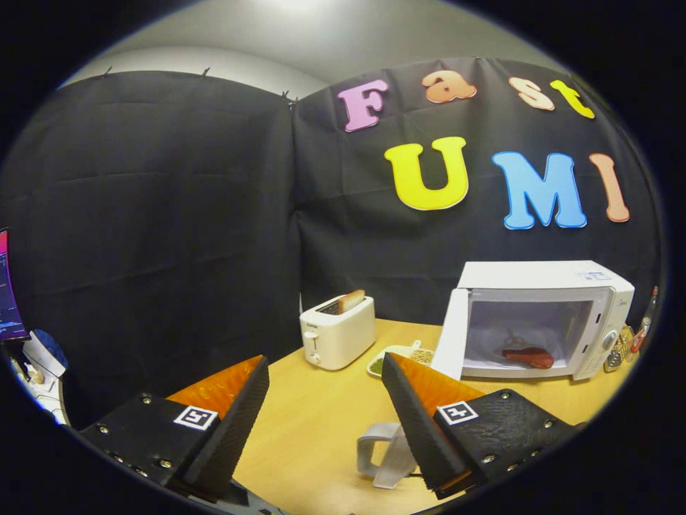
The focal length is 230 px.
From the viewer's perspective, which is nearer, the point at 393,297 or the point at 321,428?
the point at 321,428

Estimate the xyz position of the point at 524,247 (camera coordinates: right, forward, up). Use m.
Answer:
(0.606, 0.603, 0.047)

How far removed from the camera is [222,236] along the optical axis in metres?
0.730

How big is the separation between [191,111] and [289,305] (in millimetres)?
1016

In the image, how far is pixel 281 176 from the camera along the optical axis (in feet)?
3.023

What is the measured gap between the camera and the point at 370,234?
89.2 centimetres

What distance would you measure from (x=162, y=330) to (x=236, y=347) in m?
0.297

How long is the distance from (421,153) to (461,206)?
0.883 ft

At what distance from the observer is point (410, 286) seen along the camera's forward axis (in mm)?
826

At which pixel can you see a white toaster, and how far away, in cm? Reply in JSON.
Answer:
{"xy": [336, 331], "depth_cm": 47.5}

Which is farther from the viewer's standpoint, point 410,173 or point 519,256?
point 410,173

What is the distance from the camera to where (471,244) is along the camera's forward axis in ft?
2.345

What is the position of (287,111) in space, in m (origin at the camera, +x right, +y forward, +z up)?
(-0.256, 0.933, 0.847)

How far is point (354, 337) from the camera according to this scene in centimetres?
52.4

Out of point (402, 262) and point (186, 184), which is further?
point (402, 262)

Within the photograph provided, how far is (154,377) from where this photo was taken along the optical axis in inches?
19.02

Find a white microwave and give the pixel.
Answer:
(547,275)

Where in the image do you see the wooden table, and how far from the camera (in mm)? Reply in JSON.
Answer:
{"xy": [318, 423], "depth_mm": 323}

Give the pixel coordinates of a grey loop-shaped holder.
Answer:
(384, 447)

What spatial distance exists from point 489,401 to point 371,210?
86.2 centimetres

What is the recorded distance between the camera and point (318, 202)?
96.9 cm
